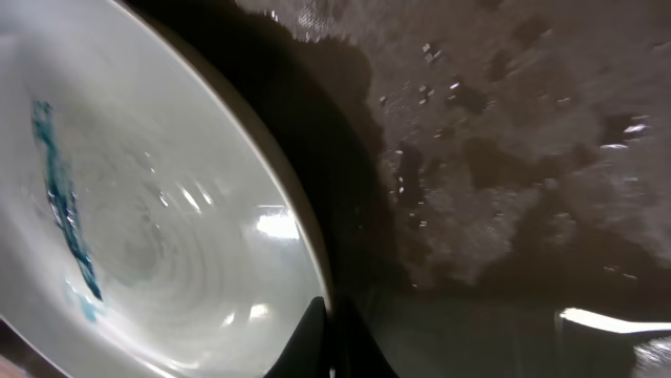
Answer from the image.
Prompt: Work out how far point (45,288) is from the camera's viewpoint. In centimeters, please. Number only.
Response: 15.6

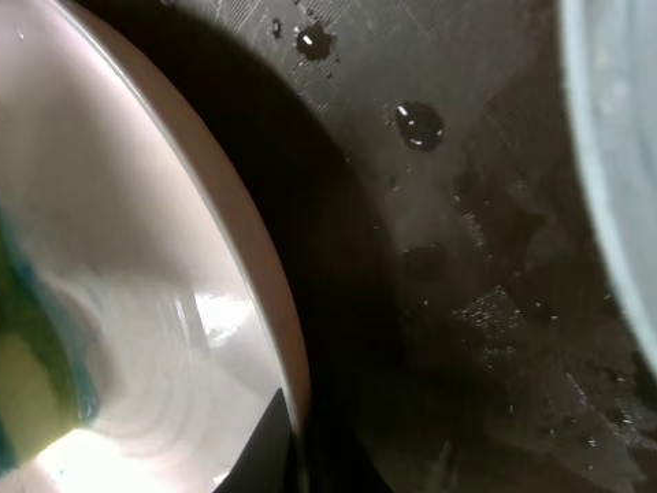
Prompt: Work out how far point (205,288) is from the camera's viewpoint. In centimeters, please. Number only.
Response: 10.2

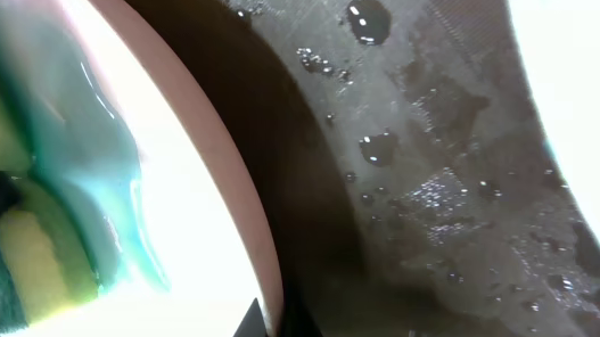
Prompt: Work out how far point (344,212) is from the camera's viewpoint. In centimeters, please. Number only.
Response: 8.0

